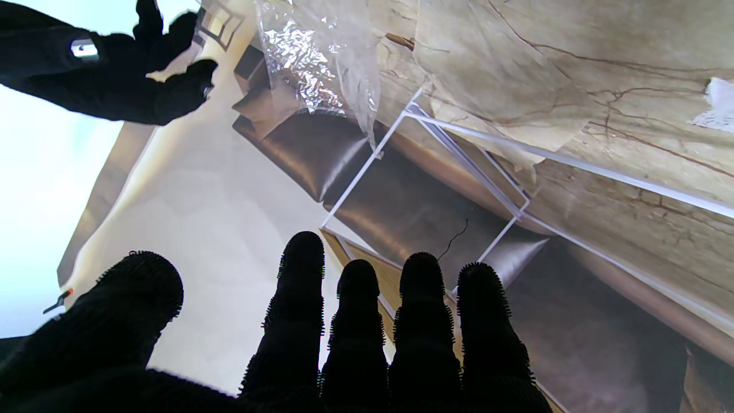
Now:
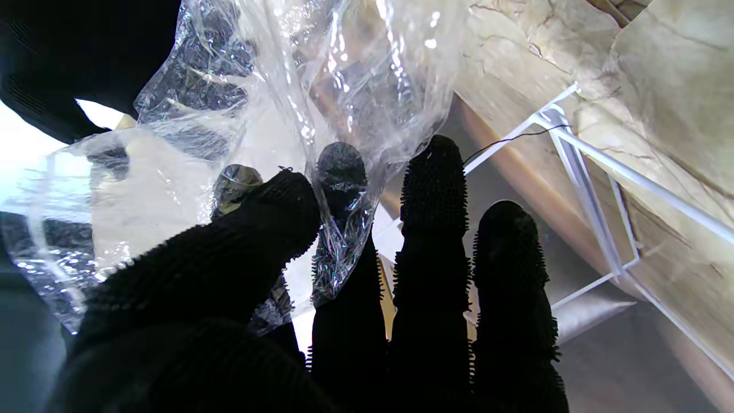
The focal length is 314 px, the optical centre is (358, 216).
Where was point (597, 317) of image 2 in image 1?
[525, 258]
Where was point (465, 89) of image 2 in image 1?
[379, 114]
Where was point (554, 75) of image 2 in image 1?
[409, 85]
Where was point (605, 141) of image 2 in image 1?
[449, 116]
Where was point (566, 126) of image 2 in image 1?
[424, 113]
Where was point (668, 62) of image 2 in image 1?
[437, 63]
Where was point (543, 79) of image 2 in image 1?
[408, 90]
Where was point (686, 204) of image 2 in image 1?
[474, 131]
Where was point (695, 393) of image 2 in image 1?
[610, 292]
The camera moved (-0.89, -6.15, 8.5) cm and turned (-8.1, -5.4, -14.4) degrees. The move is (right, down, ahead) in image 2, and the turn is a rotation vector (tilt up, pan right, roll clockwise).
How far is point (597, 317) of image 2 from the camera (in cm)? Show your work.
Match in image 1: (525, 258)
Lens distortion: small
Without the rotation = (525, 258) rotated by (8.1, 5.4, 14.4) degrees = (550, 260)
Disparity in y = 260 - 317 = -57 px
Pixels from centre = 260 - 216 = 44 px
Depth = (focal length * move down - pixels from centre * move ahead) / disparity = (314 * (-6.15) - 44 * 8.5) / (-57) = (-1931.1 - 374) / (-57) = -2305.1 / (-57) = 40.4 cm
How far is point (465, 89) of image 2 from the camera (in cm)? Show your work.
Match in image 1: (379, 114)
Lens distortion: small
Without the rotation = (379, 114) rotated by (8.1, 5.4, 14.4) degrees = (443, 74)
Disparity in x = 443 - 465 = -22 px
Pixels from centre = 443 - 358 = 85 px
Depth = (focal length * move right - pixels from centre * move ahead) / disparity = (314 * (-0.89) - 85 * 8.5) / (-22) = (-279.46 - 722.5) / (-22) = -1001.96 / (-22) = 45.5 cm
